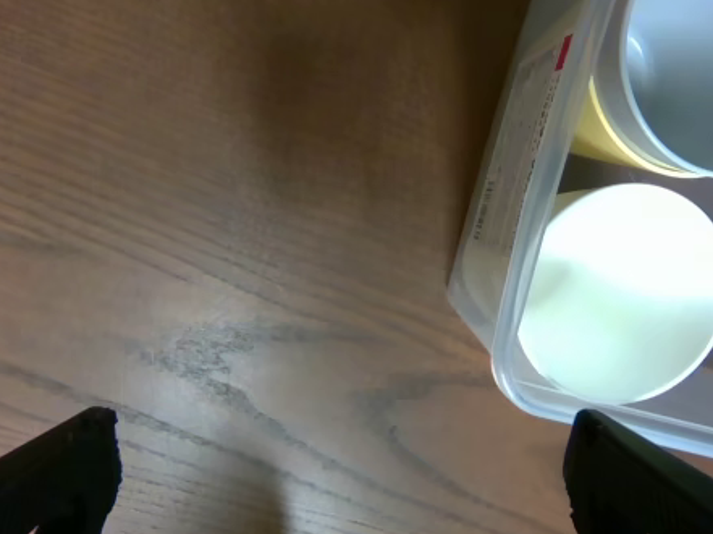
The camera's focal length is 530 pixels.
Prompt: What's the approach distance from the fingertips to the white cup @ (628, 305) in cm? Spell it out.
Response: ten centimetres

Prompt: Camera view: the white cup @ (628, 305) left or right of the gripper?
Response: right

